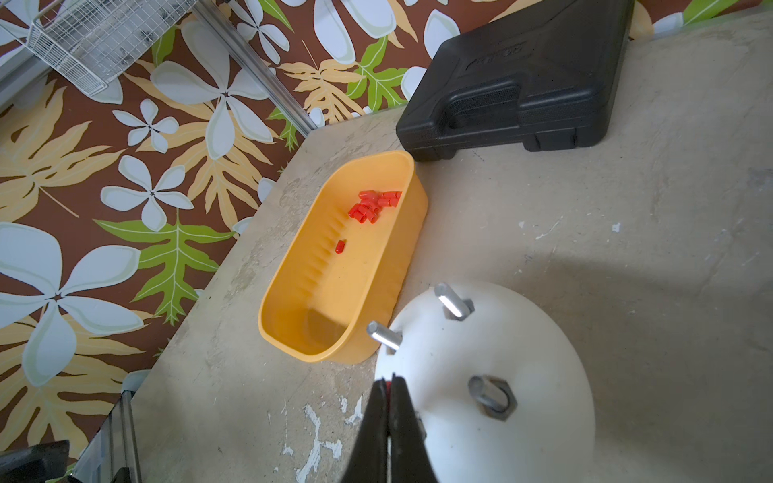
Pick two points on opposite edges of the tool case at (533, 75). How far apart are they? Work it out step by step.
True span ≈ 22.8 cm
Edge pixels: (418, 85), (619, 69)
Span in the image = √((619 - 418)² + (85 - 69)²) = 202 px
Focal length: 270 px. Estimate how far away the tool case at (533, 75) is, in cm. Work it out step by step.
Depth = focal length × true span / span in the image = 270 × 22.8 / 202 = 30.5 cm
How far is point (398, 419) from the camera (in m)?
0.07
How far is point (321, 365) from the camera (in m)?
0.32
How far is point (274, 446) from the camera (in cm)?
29.9
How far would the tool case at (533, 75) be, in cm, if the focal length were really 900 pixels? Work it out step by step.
Depth = focal length × true span / span in the image = 900 × 22.8 / 202 = 101.6 cm
